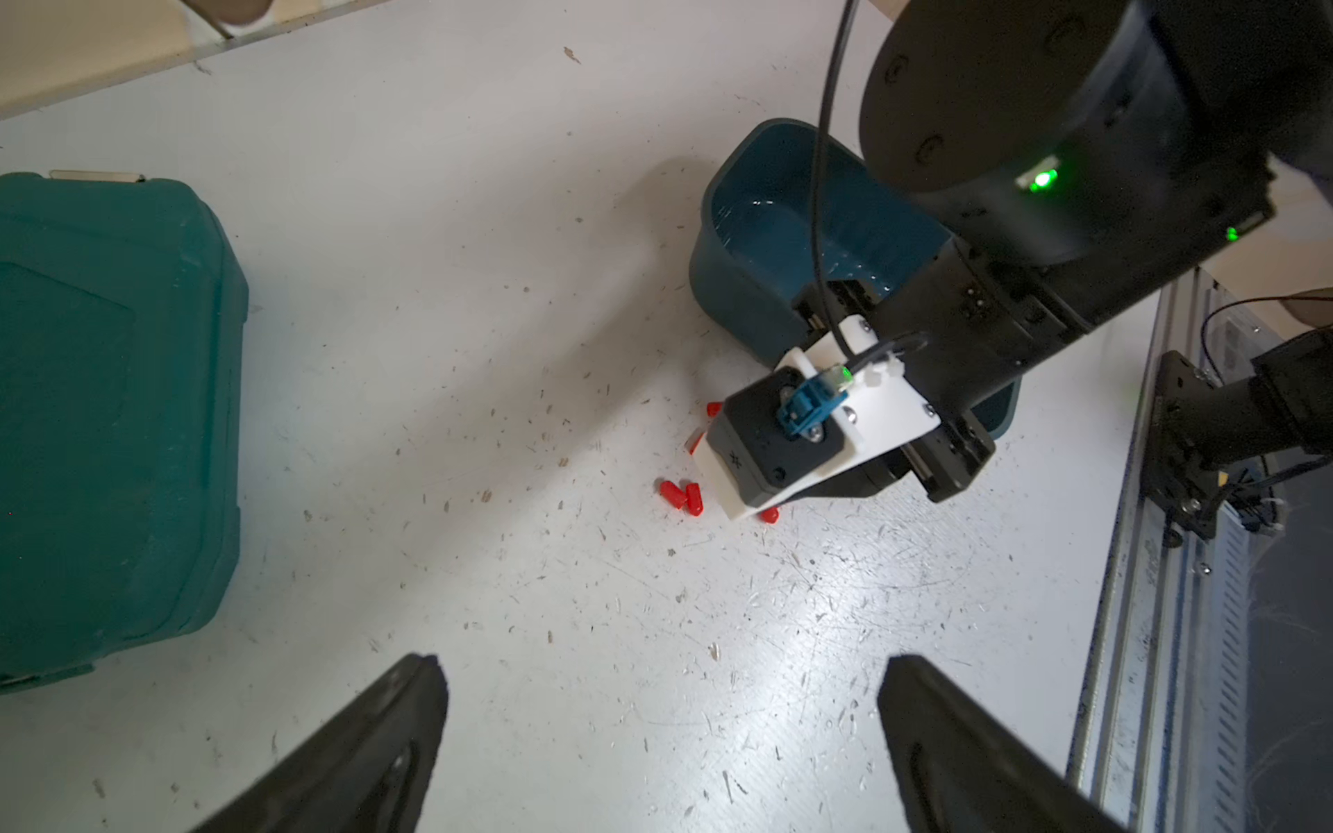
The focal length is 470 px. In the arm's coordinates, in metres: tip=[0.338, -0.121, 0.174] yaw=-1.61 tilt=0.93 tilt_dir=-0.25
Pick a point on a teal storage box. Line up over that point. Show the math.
Teal storage box: pixel (122, 282)
Going straight down, the gripper lands at: (580, 653)
Offset right in the picture: about -0.202 m
Offset up in the picture: about 0.131 m
Picture right, in the arm's axes = (cos(yaw), sin(yaw)) = (cos(-1.61), sin(-1.61)) = (-0.039, -0.999)
Picture up, in the arm's axes = (-sin(yaw), cos(yaw)) = (0.999, -0.039)
Move = offset right * picture right + offset up * picture up = -0.202 * (-0.039, -0.999) + 0.131 * (0.999, -0.039) = (0.139, 0.197) m
New position = tip + move = (0.338, -0.121) + (0.139, 0.197) = (0.477, 0.076) m
Length of the move = sqrt(0.139^2 + 0.197^2) = 0.241 m
Lined up to begin with (within 0.02 m)? 0.241 >= 0.02, so no
